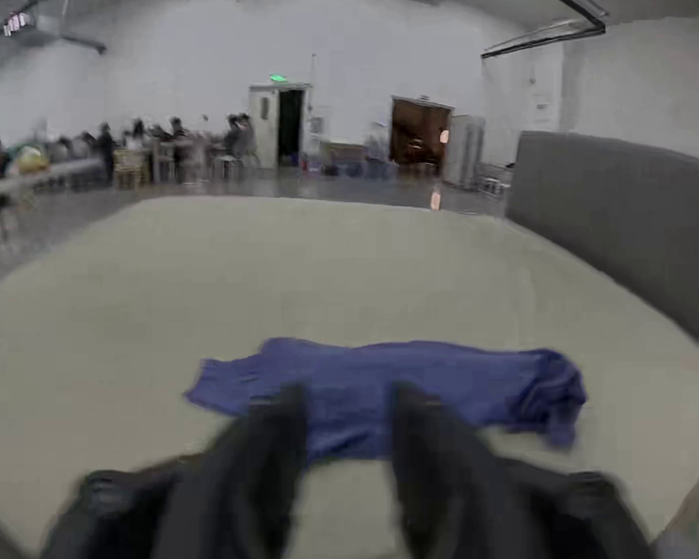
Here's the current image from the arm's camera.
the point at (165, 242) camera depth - 77.7 cm.
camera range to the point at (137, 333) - 39.9 cm.
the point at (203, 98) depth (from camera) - 554.2 cm.
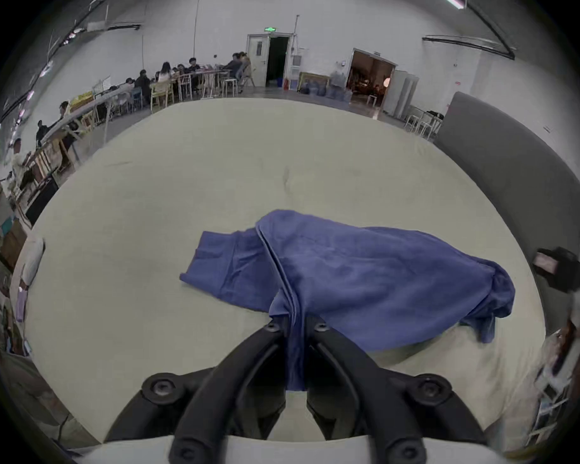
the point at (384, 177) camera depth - 41.5 cm.
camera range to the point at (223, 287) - 16.0 cm.
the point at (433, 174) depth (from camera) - 52.7 cm.
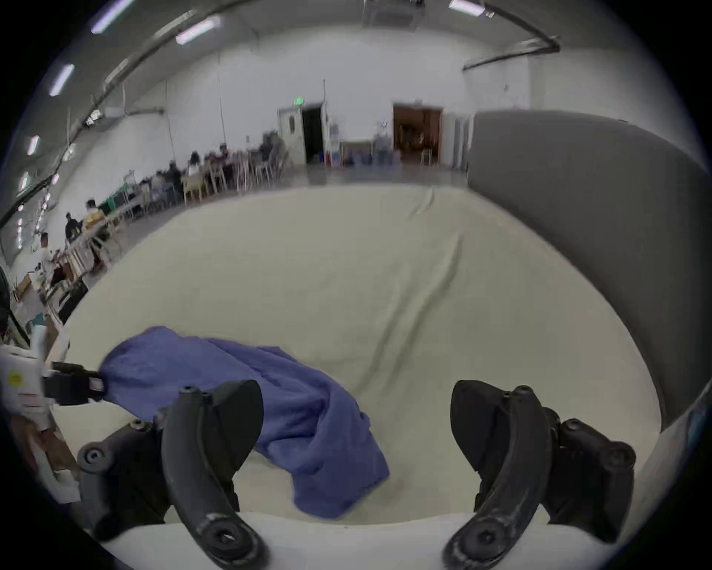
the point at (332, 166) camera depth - 434.3 cm.
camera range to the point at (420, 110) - 503.4 cm.
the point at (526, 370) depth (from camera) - 21.3 cm.
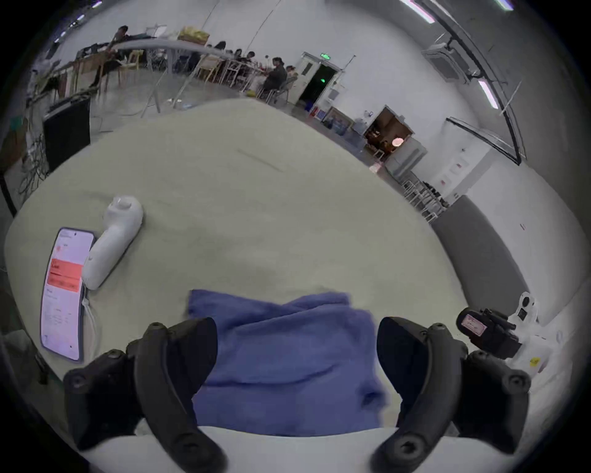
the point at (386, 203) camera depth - 88.8 cm.
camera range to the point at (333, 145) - 112.8 cm.
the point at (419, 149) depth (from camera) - 486.3 cm.
